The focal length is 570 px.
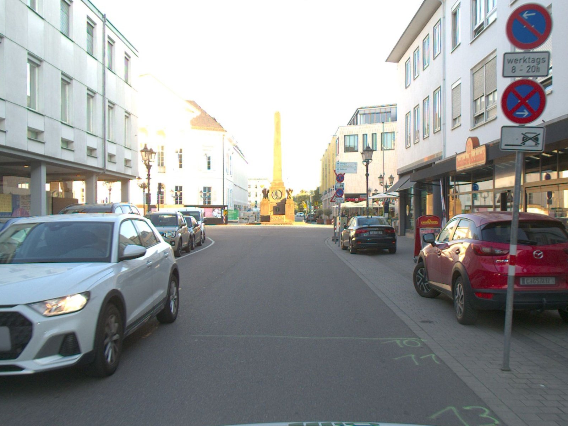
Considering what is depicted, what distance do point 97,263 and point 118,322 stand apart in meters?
0.65

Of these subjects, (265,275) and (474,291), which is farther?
(265,275)

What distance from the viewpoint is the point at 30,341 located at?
16.6 ft

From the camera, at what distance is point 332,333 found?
7.31 metres

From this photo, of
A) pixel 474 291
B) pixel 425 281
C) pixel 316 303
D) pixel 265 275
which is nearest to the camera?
pixel 474 291

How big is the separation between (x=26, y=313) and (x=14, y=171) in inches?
1002

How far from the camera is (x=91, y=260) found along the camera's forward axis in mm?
6062

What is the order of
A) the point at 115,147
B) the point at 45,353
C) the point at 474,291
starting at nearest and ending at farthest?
the point at 45,353, the point at 474,291, the point at 115,147

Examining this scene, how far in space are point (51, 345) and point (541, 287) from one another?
5782mm

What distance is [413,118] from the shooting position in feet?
108

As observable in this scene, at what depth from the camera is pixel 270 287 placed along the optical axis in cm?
1166

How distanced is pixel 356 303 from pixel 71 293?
18.5ft

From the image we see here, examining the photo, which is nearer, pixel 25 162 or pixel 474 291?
pixel 474 291

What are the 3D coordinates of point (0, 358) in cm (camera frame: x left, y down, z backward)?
(247, 121, -510)

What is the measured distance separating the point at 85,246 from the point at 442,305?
5743 mm

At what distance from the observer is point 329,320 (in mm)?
8288

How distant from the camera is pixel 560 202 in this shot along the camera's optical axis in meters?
14.7

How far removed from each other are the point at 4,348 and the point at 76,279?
795 mm

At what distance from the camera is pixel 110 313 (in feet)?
17.5

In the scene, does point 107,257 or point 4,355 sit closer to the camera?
point 4,355

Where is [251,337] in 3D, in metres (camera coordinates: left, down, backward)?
(0.40, 1.48, -7.17)

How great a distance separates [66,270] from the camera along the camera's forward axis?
5.63 m

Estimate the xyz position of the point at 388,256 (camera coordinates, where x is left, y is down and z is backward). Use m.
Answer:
(-3.78, 1.49, -20.63)
